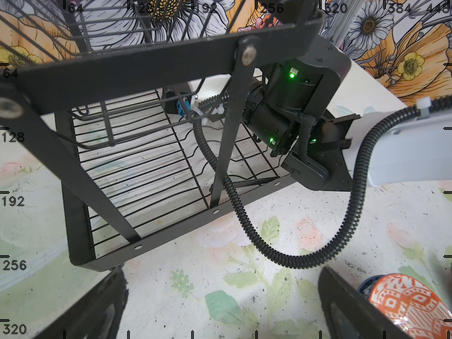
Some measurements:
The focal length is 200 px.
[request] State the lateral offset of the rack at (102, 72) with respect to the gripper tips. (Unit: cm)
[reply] left: 4.5
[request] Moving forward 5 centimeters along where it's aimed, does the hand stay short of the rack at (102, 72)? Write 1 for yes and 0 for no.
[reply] 0
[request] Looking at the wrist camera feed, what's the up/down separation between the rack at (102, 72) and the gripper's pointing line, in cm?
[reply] up: 8.5
